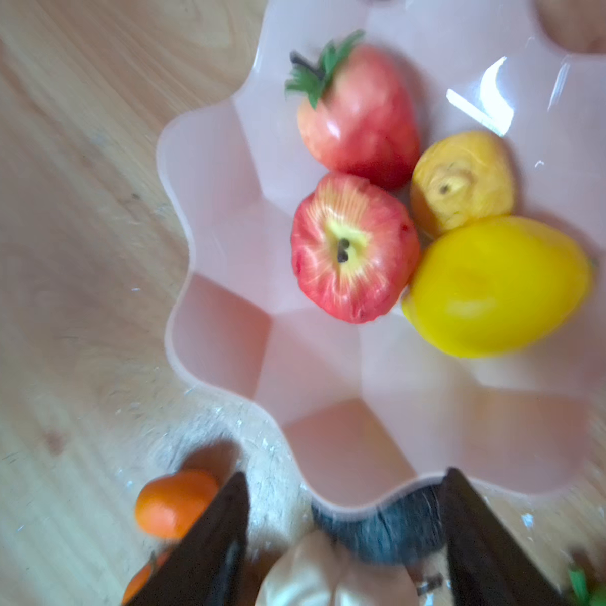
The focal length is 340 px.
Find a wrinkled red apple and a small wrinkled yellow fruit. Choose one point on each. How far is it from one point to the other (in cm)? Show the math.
Wrinkled red apple: pixel (352, 236), depth ≈ 15.5 cm
Small wrinkled yellow fruit: pixel (463, 190), depth ≈ 16.7 cm
Difference across the image ≈ 5.9 cm
Depth difference = 16.7 − 15.5 = 1.2 cm
Straight-line distance = √(difference across the image² + depth difference²) = √(5.9² + 1.2²) = 6.0 cm
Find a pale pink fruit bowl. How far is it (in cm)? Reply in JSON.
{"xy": [386, 411], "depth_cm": 18.9}
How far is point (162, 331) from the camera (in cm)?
23.5
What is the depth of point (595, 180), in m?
0.183
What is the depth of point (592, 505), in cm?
20.9
